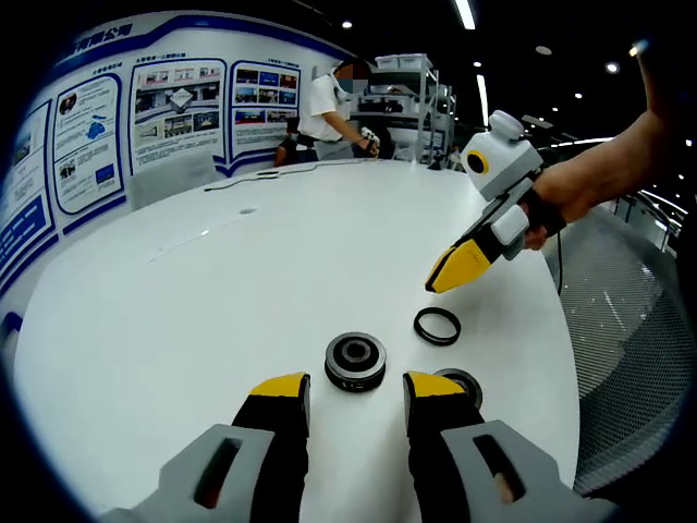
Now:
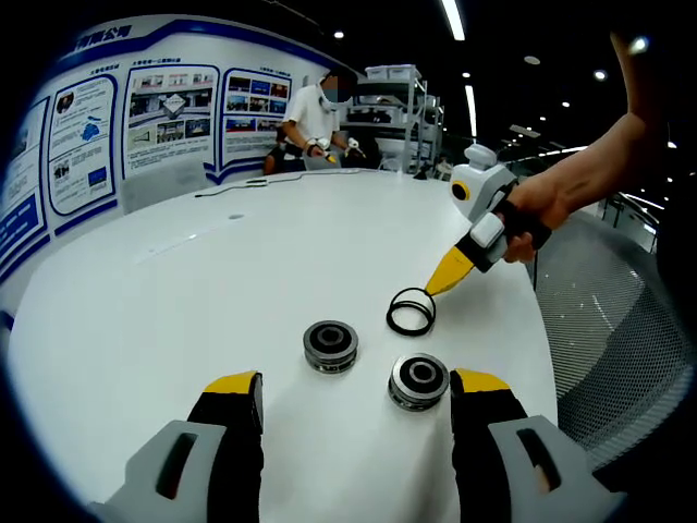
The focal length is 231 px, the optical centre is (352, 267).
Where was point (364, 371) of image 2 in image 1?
[388, 381]
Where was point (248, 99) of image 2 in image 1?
[257, 91]
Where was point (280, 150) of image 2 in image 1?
[291, 141]
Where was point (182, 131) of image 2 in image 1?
[190, 124]
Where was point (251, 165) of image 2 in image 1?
[261, 156]
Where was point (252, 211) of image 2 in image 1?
[264, 205]
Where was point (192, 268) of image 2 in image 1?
[202, 269]
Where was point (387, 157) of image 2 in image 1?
[400, 147]
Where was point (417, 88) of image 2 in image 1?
[429, 78]
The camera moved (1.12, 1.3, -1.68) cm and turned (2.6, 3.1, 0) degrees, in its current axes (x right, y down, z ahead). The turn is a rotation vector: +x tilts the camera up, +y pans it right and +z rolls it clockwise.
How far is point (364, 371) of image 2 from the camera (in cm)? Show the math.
Match in image 1: (388, 381)
Lens distortion: too large to triangulate
Depth ≈ 16.4 cm
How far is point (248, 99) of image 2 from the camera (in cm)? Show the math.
Match in image 1: (257, 91)
Lens distortion: too large to triangulate
Depth ≈ 176.3 cm
